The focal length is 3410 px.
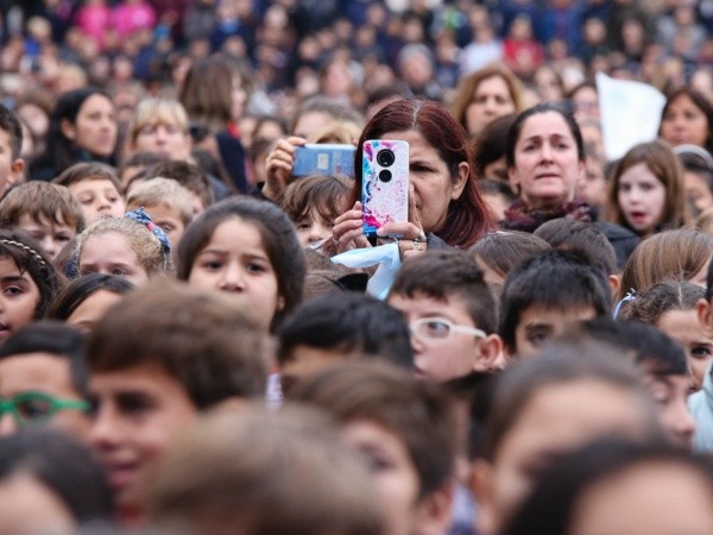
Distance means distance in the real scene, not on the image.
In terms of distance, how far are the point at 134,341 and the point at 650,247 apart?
21.8ft

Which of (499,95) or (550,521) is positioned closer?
(550,521)

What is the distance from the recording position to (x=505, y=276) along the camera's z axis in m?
12.2

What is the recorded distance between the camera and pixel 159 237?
14.2m

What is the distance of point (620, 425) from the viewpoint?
22.2ft

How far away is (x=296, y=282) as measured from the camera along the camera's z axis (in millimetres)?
10782

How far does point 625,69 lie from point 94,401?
34151mm

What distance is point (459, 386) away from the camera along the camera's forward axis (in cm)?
1001

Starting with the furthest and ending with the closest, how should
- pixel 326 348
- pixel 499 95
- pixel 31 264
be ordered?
pixel 499 95, pixel 31 264, pixel 326 348

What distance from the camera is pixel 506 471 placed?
6.78 metres

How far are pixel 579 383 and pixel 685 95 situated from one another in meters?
15.1

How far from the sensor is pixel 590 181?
2026 centimetres

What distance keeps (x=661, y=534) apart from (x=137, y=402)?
7.72 ft

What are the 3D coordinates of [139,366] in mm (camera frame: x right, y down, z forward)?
(-489, 224, 7686)

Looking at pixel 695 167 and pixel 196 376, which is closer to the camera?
pixel 196 376

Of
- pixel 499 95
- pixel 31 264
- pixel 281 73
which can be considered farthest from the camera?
pixel 281 73

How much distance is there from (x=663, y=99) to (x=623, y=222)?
5.42 m

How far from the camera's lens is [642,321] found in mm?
12378

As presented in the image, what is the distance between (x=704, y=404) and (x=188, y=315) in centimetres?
335

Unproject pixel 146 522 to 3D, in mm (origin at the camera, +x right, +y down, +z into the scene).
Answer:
(-357, 434, 5806)

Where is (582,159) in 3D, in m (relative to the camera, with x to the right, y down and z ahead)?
(1.11, -0.53, 16.75)

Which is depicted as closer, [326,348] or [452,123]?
[326,348]

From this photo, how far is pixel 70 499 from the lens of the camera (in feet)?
22.2
